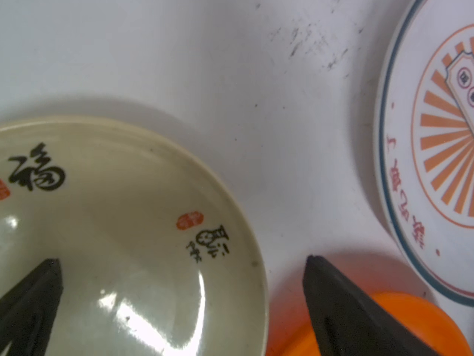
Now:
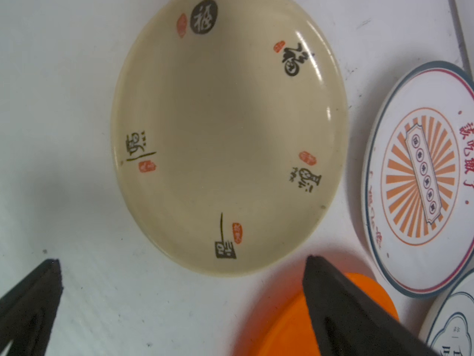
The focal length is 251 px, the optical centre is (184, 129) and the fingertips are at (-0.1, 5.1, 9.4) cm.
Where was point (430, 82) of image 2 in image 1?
out of view
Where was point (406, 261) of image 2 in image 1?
[468, 255]
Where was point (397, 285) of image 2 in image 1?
[453, 293]
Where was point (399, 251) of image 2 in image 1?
[456, 243]
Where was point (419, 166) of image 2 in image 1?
out of view
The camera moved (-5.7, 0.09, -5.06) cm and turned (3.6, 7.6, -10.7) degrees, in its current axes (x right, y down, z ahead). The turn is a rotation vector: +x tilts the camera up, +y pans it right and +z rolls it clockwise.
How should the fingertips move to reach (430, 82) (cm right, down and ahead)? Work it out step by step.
In image 1: out of view, so can't triangulate
Depth by eye: about 20.6 cm
Right of the camera: about 20.3 cm
Down from the camera: about -3.6 cm
From the fingertips = (right, down, depth) - fingertips = (20.3, -3.6, 20.6) - (-0.1, 5.1, 9.4) = (20.4, -8.7, 11.2) cm
Between the fingers? no
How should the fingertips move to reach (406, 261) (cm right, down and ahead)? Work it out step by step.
In image 1: (468, 255)
Lens distortion: small, but non-square pixels can throw off triangulation
Depth by eye: about 21.1 cm
Right of the camera: about 18.7 cm
Down from the camera: about 10.4 cm
From the fingertips = (right, down, depth) - fingertips = (18.7, 10.4, 21.1) - (-0.1, 5.1, 9.4) = (18.8, 5.3, 11.7) cm
Between the fingers? no
